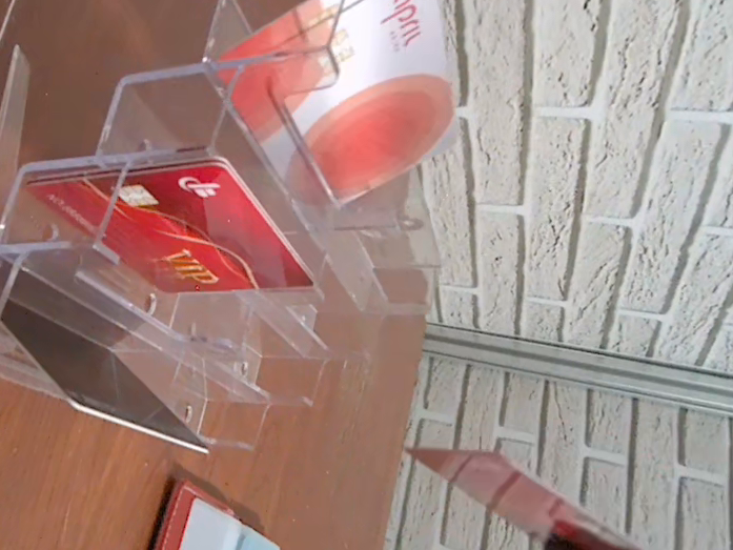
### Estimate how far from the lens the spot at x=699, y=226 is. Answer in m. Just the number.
0.750

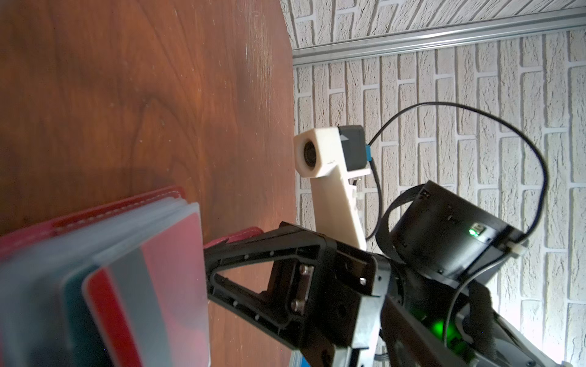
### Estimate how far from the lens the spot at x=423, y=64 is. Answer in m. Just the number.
0.556

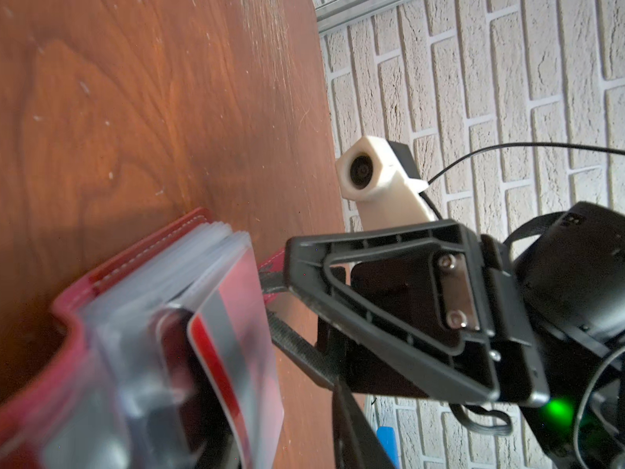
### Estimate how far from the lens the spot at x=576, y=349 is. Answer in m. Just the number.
0.148

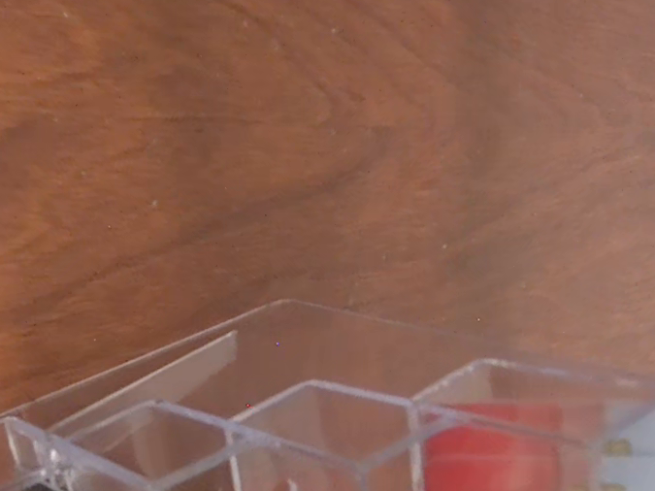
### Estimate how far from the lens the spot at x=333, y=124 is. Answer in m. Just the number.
0.193

